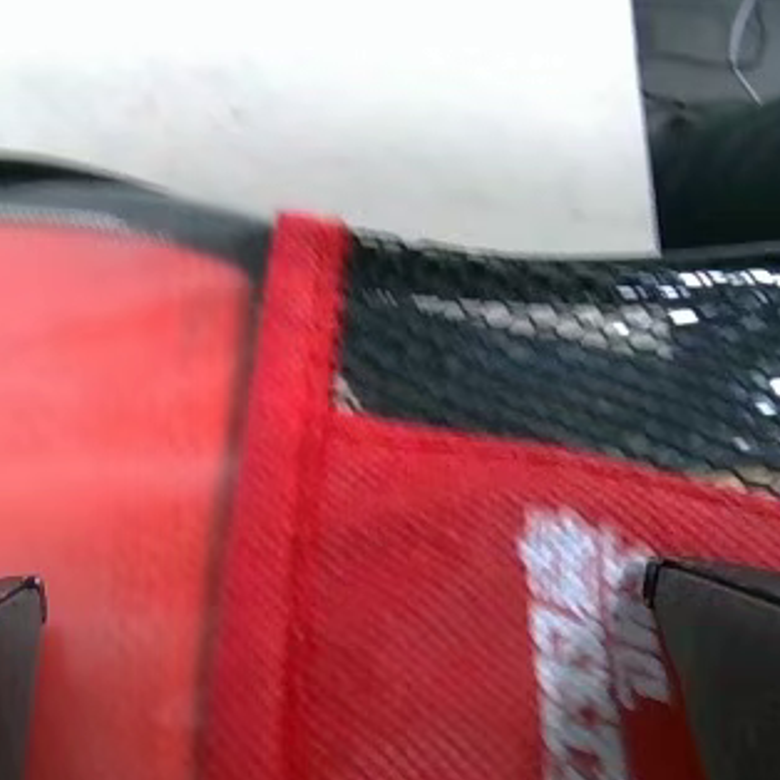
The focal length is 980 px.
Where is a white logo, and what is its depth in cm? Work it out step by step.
Pixel: (599, 686)
Opposite edges: (537, 693), (663, 679)
Span in pixels = sqrt((663 - 537)**2 + (693 - 679)**2) = 127 px
True span ~ 1.4 cm
Depth = focal length * true span / span in pixels = 980 * 1.4 / 127 = 10.8 cm
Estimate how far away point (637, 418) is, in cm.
12.2
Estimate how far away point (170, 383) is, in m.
0.126
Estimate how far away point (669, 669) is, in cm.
10.3
